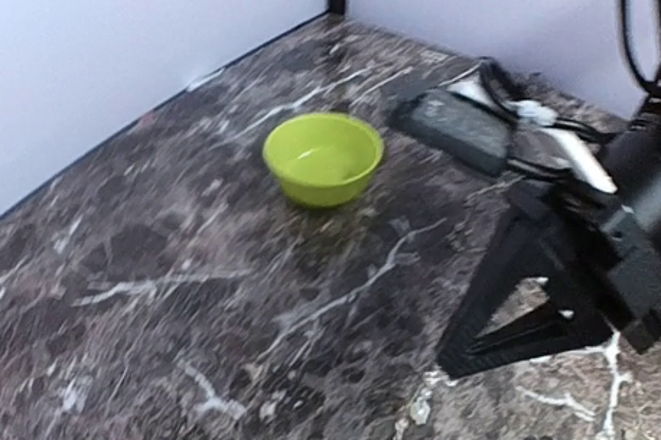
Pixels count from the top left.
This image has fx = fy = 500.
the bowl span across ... 0.111 meters.
